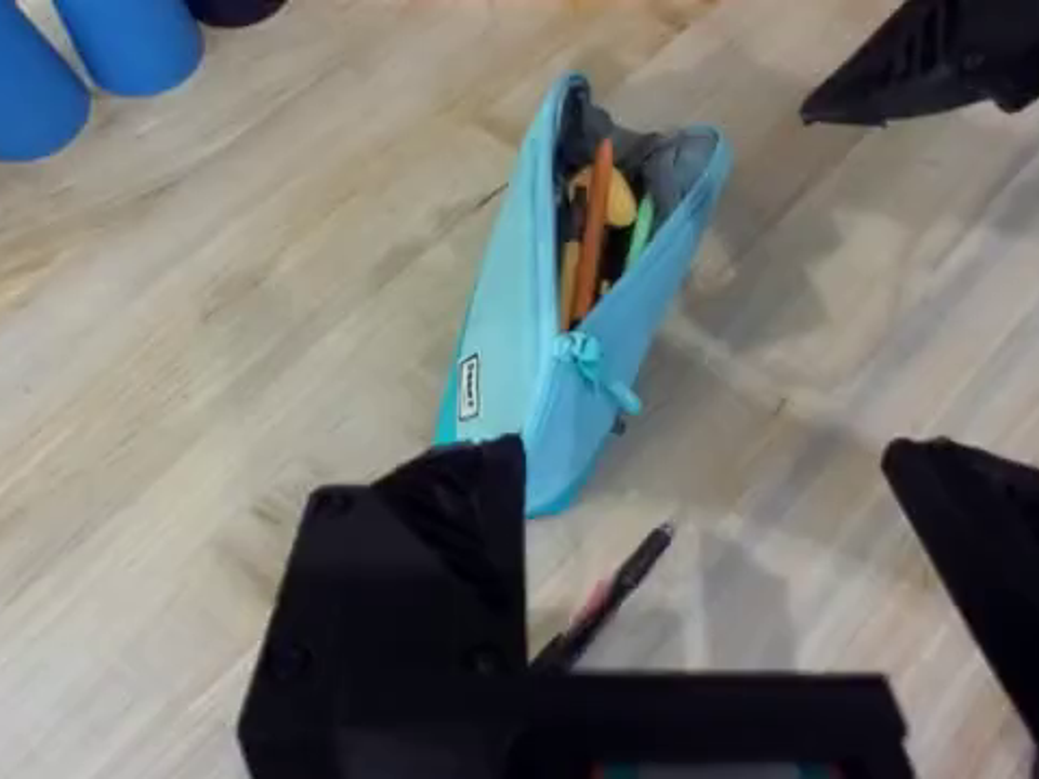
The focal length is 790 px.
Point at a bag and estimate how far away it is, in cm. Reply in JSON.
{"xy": [542, 379], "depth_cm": 34.3}
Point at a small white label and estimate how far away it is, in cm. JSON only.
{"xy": [470, 368], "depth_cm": 39.4}
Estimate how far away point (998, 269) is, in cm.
48.5
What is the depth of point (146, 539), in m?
0.401
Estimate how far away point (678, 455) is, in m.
0.433
